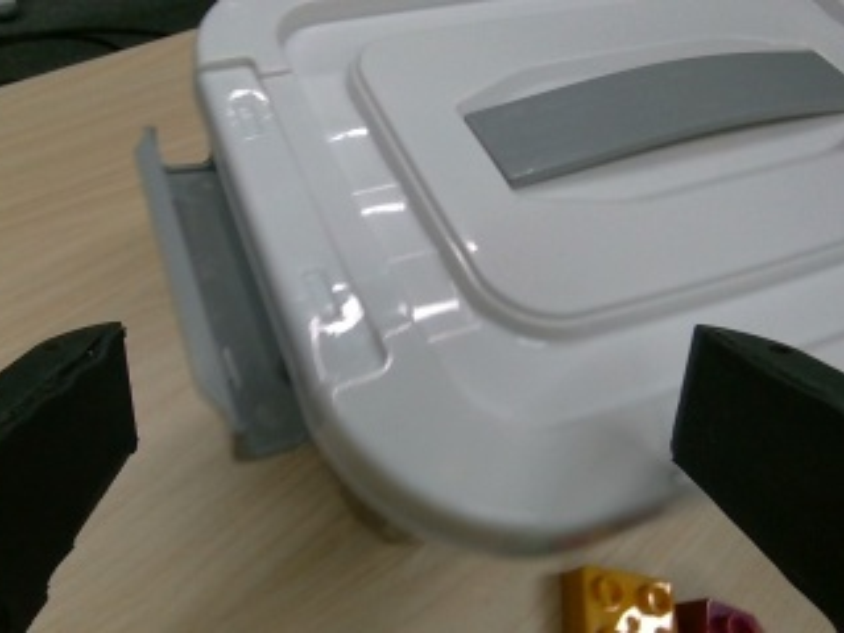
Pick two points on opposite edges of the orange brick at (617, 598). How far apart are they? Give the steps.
Real size ≈ 3.6 cm
Endpoints: (563, 598), (673, 598)
Apparent size = 673 - 563 = 110 px
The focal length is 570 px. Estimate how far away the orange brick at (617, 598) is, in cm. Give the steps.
Distance from the camera = focal length * real size / apparent size = 570 * 3.6 / 110 = 18.7 cm
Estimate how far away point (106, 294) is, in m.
0.261
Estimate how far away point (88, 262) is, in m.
0.269
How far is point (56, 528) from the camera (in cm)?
6.8
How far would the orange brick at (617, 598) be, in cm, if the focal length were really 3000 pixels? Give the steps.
Distance from the camera = focal length * real size / apparent size = 3000 * 3.6 / 110 = 98.2 cm
